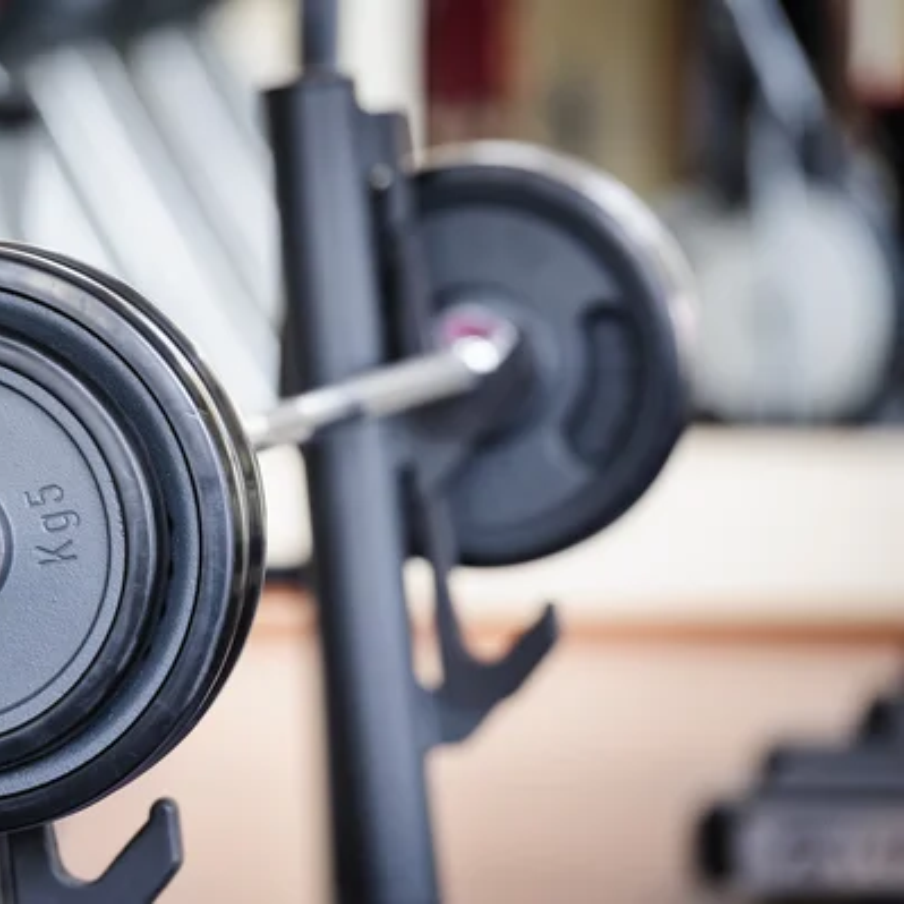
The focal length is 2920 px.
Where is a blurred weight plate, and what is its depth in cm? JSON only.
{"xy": [572, 338], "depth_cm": 201.2}
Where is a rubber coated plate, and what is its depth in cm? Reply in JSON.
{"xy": [50, 474], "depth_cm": 126.1}
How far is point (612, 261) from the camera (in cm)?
198.5
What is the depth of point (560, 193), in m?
1.97
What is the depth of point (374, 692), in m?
1.85
